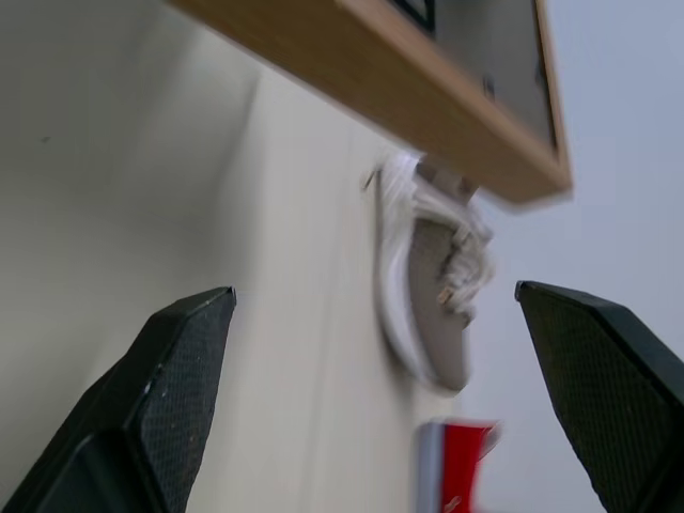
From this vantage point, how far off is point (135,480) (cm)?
6 cm
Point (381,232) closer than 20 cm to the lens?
No
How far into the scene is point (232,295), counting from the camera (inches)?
4 in
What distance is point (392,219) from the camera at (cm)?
39 cm
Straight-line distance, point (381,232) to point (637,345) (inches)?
13 in
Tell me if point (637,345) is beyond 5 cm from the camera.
Yes
